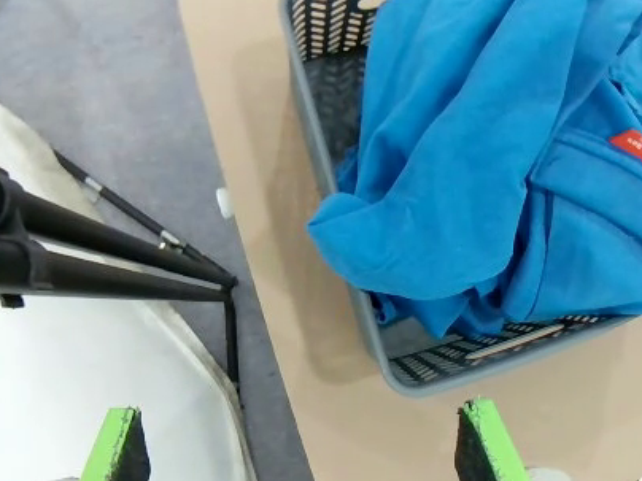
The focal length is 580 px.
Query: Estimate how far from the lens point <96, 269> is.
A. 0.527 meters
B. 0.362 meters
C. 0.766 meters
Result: B.
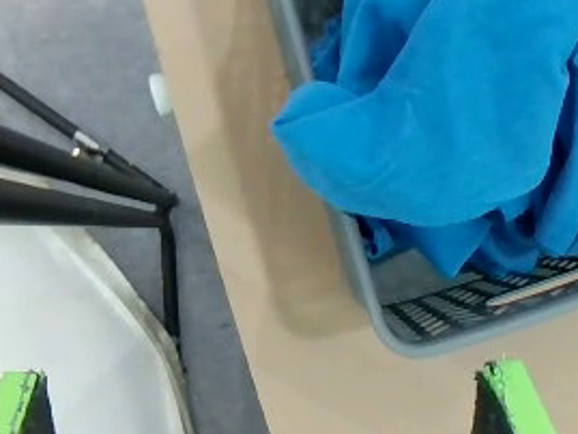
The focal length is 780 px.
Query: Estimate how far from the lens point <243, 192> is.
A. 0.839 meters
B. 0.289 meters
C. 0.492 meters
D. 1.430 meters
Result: C.
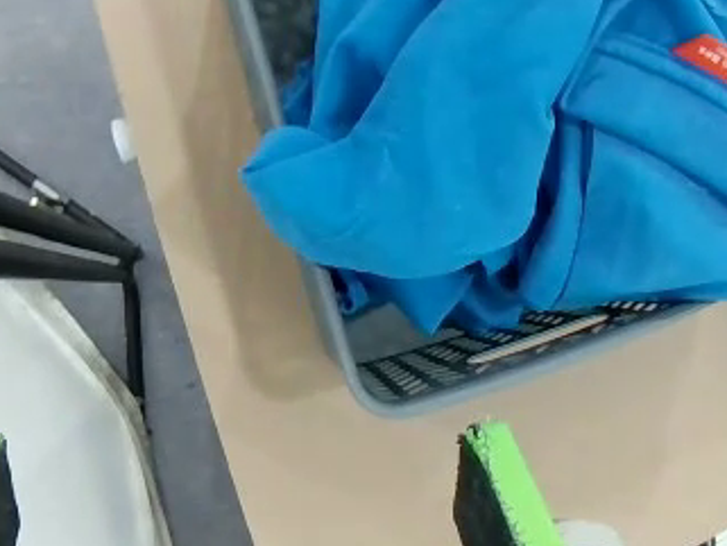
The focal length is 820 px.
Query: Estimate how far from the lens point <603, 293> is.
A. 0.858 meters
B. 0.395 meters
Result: B.
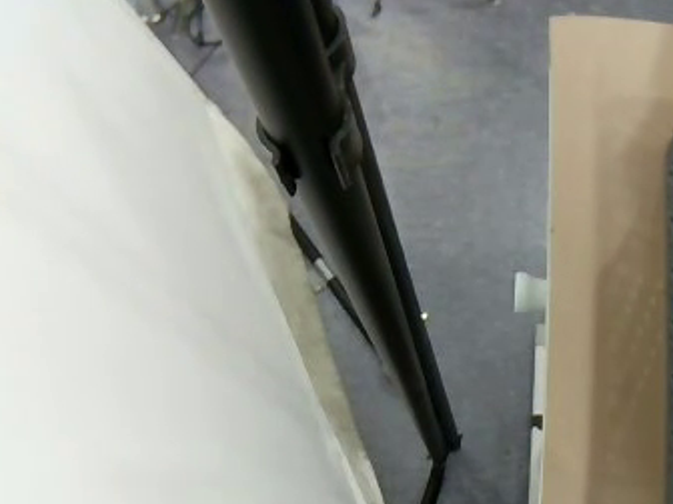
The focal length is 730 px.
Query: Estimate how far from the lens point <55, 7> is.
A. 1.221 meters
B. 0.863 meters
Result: B.
